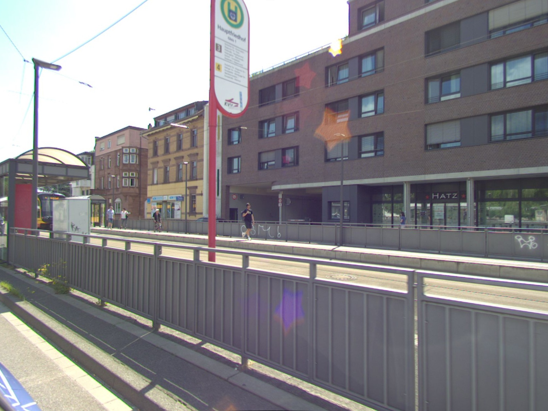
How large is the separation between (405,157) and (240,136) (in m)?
16.8

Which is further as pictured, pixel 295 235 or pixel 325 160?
pixel 325 160

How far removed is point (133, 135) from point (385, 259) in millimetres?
49565

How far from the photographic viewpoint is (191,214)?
39585mm

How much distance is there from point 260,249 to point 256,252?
937 millimetres

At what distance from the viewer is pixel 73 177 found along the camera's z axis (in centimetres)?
1047

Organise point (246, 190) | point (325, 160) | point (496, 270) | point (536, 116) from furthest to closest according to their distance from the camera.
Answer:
point (246, 190)
point (325, 160)
point (536, 116)
point (496, 270)

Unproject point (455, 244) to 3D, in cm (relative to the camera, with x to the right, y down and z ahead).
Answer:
(616, 129, 1166)

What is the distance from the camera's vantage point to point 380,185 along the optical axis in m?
25.8

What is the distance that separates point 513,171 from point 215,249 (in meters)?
16.3

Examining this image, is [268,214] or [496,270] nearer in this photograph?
[496,270]

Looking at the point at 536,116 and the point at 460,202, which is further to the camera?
the point at 460,202

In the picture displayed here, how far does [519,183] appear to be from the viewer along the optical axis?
2000cm

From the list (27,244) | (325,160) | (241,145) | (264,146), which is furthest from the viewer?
(241,145)

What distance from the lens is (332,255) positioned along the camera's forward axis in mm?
12311

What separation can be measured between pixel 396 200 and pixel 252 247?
1418 centimetres

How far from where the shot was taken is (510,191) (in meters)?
20.4

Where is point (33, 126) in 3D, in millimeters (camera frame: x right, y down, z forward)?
(-5239, -1667, 7412)

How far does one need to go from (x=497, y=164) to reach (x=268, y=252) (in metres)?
14.2

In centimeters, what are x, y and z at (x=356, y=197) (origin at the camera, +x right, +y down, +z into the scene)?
(605, -58, 2506)

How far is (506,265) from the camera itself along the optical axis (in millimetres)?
8769

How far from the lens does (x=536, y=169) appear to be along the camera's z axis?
17.8 metres

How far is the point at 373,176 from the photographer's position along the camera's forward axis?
24.0 m
